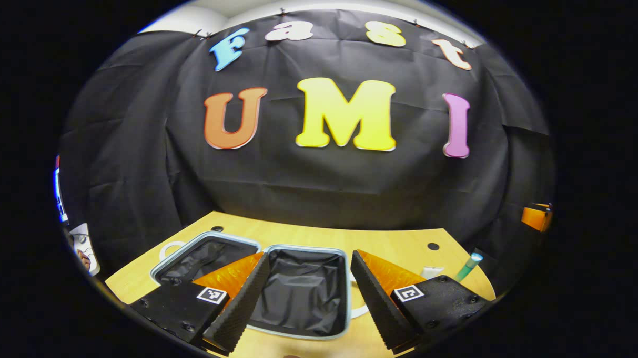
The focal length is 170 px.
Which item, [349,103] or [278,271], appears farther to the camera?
[349,103]

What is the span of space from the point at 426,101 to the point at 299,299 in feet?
2.609

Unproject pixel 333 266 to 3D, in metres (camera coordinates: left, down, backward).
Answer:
(-0.039, 0.258, -0.378)

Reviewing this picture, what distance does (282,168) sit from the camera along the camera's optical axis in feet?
1.917

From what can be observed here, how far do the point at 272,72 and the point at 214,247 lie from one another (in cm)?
72.3

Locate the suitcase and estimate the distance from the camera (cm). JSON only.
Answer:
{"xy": [303, 290], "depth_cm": 29.8}

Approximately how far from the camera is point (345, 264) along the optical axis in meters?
0.336

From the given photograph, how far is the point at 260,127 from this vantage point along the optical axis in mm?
561

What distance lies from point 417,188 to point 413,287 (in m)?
0.572

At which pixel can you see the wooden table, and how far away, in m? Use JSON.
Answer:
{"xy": [398, 243], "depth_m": 0.501}

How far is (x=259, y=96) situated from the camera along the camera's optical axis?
0.536 m

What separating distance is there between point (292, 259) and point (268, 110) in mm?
563

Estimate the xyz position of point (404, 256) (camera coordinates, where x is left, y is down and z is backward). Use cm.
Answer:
(-27.7, 27.8, -42.8)

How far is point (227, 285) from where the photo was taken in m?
0.073

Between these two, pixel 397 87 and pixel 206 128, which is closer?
pixel 397 87

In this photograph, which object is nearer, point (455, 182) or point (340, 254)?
point (340, 254)

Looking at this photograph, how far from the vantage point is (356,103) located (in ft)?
1.646

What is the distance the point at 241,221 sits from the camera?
61.7cm

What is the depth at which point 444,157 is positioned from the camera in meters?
0.497

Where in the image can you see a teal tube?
(469, 265)
